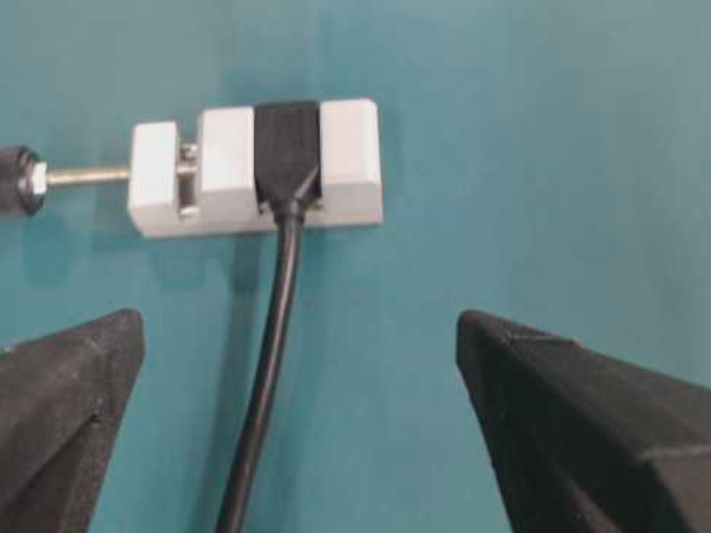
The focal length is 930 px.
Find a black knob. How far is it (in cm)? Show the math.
Position in the image: (13, 196)
Endpoints: (17, 146), (17, 213)
Size in the image = 213 - 146 = 67 px
Real size ≈ 1.8 cm
Depth = focal length × real size / size in the image = 930 × 1.8 / 67 = 25.0 cm
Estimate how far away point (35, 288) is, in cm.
26.2
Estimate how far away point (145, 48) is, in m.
0.296
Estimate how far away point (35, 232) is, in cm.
27.0
